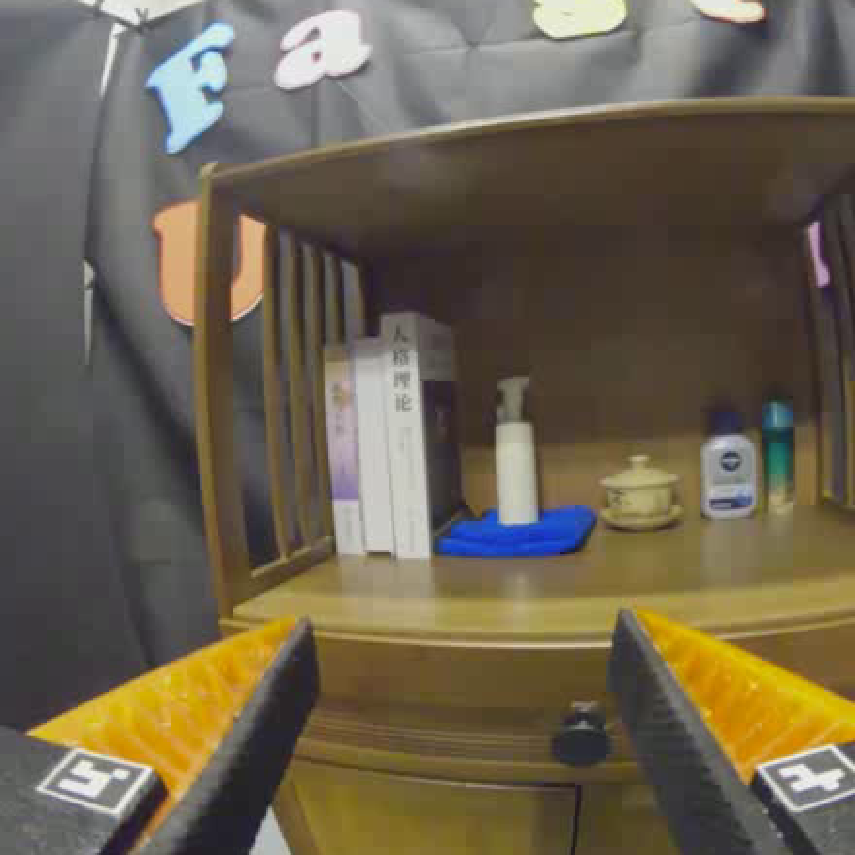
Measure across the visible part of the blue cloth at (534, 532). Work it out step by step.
True size ~ 15.1 cm
Endpoints: (439, 539), (590, 528)
Size in the image = sqrt((590 - 439)**2 + (539 - 528)**2) = 151 px
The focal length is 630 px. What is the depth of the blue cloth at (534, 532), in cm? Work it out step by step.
Distance from the camera = focal length * true size / size in the image = 630 * 15.1 / 151 = 63.0 cm
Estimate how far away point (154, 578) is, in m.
1.101
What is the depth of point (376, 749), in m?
0.369
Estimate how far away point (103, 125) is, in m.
1.149
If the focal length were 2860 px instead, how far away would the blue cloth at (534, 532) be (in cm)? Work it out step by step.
Distance from the camera = focal length * true size / size in the image = 2860 * 15.1 / 151 = 286.0 cm
